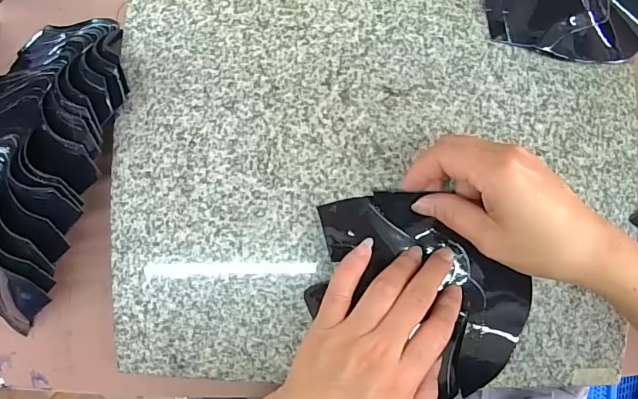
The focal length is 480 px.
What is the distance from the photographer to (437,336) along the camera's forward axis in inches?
10.90

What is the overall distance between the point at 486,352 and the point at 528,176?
13.1 cm

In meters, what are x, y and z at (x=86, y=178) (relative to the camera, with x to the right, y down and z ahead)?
(-0.168, -0.022, 0.317)

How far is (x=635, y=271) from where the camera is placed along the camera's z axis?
231 mm

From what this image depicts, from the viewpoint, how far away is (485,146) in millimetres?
258

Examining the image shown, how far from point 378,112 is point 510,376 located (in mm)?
210

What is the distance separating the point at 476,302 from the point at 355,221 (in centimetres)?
10.0

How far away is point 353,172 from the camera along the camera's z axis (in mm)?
321

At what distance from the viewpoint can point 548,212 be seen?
0.24 metres

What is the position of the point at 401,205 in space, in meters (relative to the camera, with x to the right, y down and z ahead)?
(0.053, 0.003, 0.306)

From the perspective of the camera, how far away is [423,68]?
321 millimetres

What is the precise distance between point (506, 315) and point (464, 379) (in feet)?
0.18

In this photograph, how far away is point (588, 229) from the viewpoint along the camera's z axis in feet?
0.78

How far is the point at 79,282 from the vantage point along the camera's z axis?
1.164 ft

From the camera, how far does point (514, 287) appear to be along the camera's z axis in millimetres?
307

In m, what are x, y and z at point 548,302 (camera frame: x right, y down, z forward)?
(0.167, 0.069, 0.310)
